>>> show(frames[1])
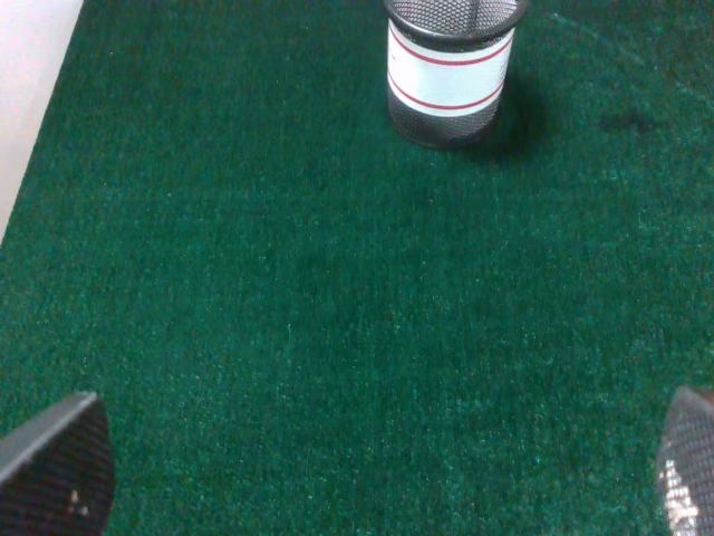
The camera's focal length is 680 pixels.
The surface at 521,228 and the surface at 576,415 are 125 millimeters apart.
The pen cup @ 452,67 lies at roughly 419 millimeters from the camera.
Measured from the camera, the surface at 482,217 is 442 millimeters away.
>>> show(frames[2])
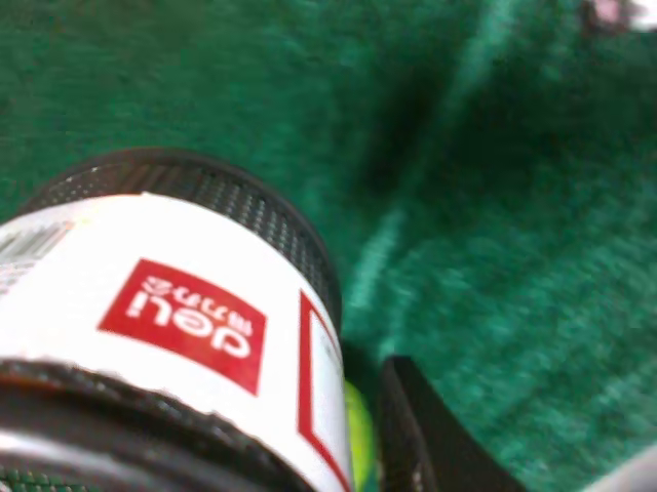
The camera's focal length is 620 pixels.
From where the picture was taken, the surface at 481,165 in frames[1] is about 464 millimeters away.
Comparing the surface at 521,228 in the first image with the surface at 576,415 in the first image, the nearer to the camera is the surface at 576,415 in the first image.
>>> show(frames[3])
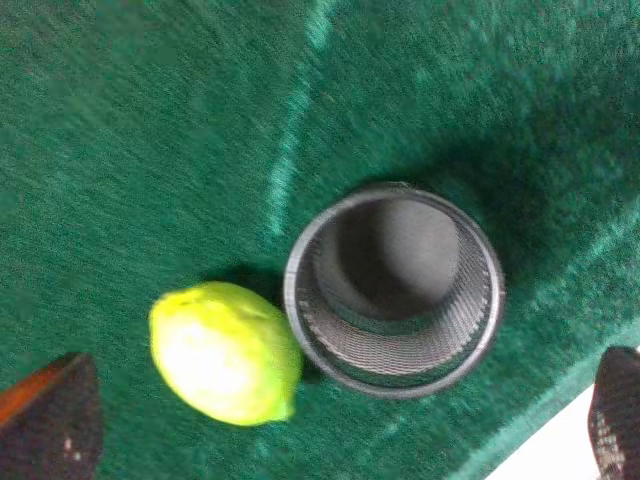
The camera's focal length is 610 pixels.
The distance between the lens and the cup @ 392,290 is 342 millimeters.
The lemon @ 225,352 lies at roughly 306 millimeters from the camera.
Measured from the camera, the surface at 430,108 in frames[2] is 307 millimeters away.
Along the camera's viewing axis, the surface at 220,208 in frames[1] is 452 millimeters out.
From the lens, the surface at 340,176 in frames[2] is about 315 millimeters away.
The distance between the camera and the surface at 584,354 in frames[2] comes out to 344 millimeters.
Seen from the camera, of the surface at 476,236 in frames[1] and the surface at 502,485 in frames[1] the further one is the surface at 476,236 in frames[1].
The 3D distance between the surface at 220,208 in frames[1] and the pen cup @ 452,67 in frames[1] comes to 175 millimeters.
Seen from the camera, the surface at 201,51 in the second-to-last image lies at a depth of 299 millimeters.
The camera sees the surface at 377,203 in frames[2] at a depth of 319 millimeters.
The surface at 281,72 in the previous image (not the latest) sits 302 millimeters from the camera.
